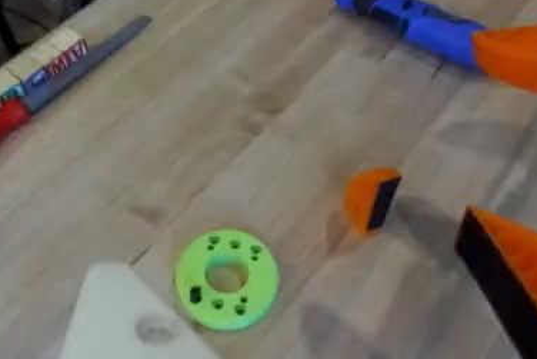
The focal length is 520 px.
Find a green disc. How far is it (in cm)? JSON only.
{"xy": [227, 252], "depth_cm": 45.6}
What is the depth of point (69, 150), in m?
0.56
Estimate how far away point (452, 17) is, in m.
0.58
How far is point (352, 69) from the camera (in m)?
0.60
